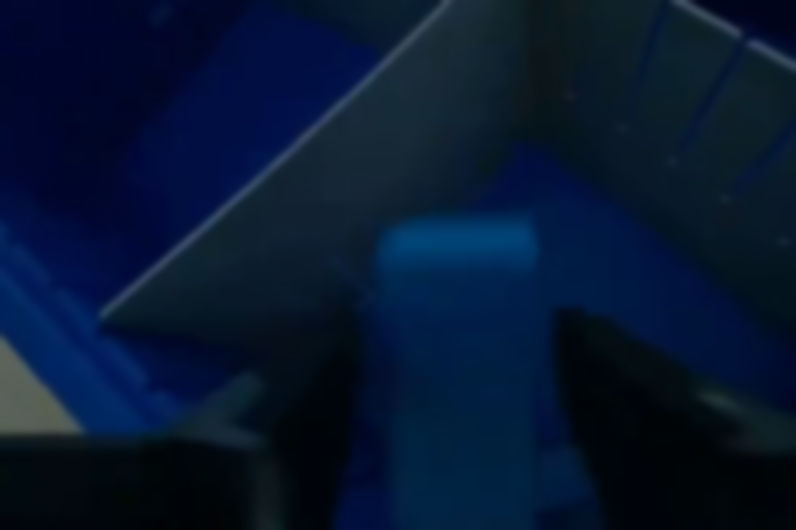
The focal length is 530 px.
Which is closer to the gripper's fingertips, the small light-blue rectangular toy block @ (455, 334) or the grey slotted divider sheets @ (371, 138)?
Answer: The small light-blue rectangular toy block
